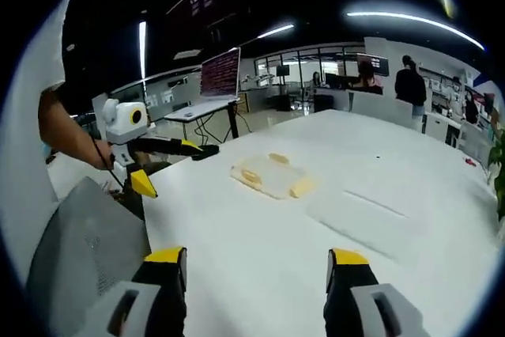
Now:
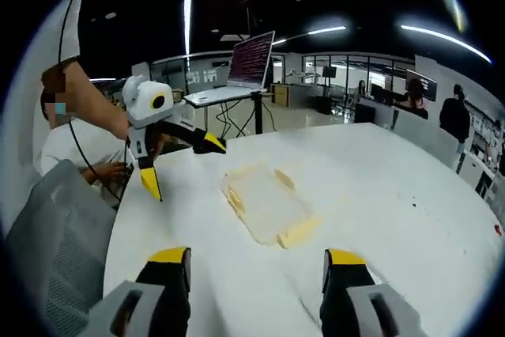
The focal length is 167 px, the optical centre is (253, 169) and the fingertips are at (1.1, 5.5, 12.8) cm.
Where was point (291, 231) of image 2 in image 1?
[297, 187]
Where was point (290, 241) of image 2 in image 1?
[299, 192]
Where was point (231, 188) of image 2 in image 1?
[245, 170]
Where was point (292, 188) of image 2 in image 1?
[287, 163]
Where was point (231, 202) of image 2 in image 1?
[245, 182]
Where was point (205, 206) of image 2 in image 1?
[224, 191]
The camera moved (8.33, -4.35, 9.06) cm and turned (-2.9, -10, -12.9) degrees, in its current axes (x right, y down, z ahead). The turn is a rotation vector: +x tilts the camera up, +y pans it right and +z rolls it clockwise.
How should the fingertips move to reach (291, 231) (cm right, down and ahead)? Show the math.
Match in image 1: (297, 187)
Lens distortion: too large to triangulate
Depth ≈ 22.4 cm
Right of the camera ≈ 5.4 cm
Down from the camera ≈ 8.9 cm
From the fingertips = (right, down, depth) - fingertips = (5.4, 8.9, 22.4) - (1.1, 5.5, 12.8) = (4.3, 3.4, 9.6) cm
Between the fingers? no
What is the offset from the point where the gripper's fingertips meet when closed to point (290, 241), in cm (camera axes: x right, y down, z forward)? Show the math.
Match in image 1: (299, 192)
Lens distortion: too large to triangulate
Depth ≈ 21.0 cm
Right of the camera ≈ 5.0 cm
Down from the camera ≈ 9.9 cm
From the fingertips = (right, down, depth) - fingertips = (5.0, 9.9, 21.0) - (1.1, 5.5, 12.8) = (3.9, 4.4, 8.2) cm
Between the fingers? no
